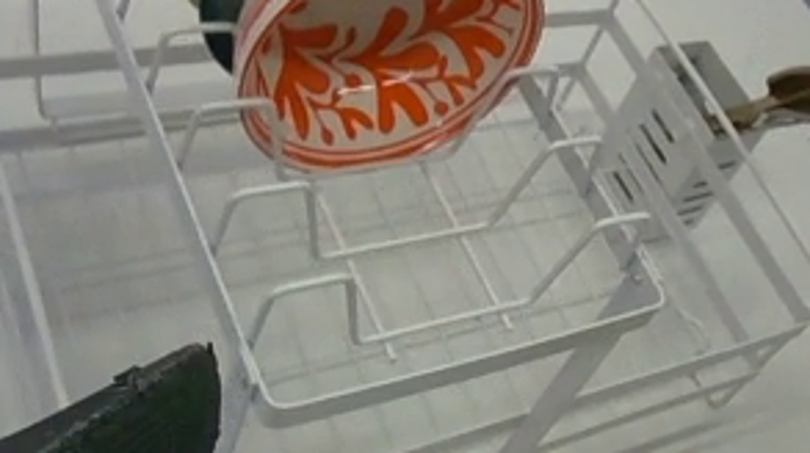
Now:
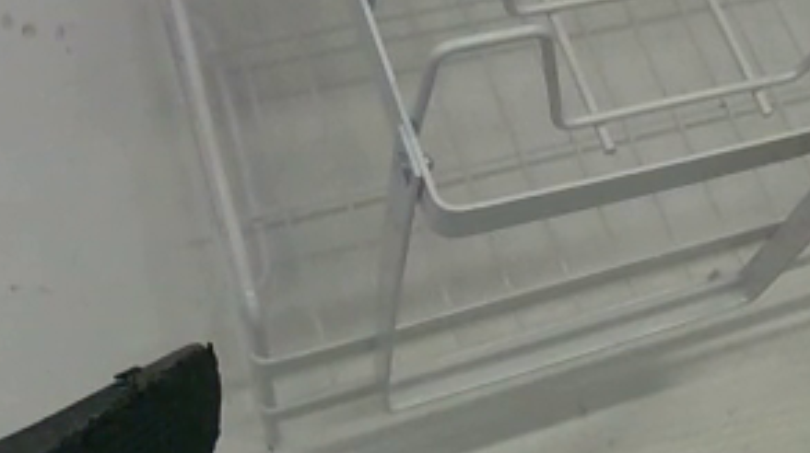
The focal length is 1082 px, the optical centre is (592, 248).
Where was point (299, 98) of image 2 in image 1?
[102, 318]
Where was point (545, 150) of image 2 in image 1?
[328, 360]
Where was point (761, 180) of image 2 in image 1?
[512, 380]
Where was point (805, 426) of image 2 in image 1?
out of view
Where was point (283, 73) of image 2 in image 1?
[86, 296]
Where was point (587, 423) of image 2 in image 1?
out of view
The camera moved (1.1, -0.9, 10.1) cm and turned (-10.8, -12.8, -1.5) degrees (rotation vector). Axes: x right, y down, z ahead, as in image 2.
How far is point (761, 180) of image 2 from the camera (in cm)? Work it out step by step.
In image 1: (512, 380)
Lens distortion: small
With the camera's turn undone = (512, 380) rotated by (10.8, 12.8, 1.5) degrees = (755, 176)
Disparity in x = 755 − 761 = -6 px, too small to triangulate
Estimated depth ≈ 55.1 cm
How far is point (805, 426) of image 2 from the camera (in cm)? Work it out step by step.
In image 1: out of view, so can't triangulate
Estimated depth ≈ 49.7 cm
